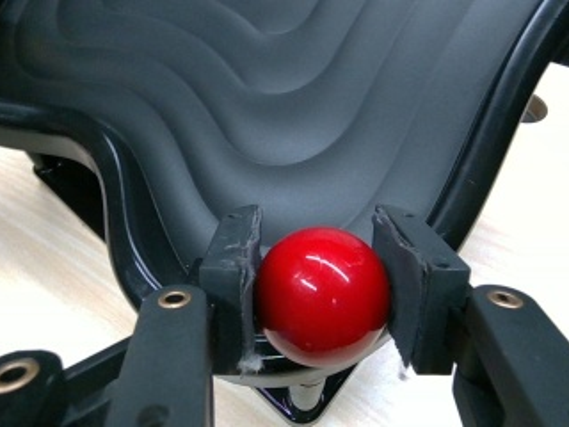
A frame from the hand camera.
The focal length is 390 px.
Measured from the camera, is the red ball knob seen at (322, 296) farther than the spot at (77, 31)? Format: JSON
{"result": false}
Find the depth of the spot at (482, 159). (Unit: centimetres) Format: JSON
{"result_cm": 12.9}
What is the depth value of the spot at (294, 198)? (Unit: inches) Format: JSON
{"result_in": 6.5}
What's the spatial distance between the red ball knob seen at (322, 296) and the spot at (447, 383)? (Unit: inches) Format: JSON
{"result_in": 6.5}
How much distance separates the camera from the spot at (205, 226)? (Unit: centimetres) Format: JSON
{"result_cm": 17.2}
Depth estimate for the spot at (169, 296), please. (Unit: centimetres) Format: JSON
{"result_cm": 7.1}
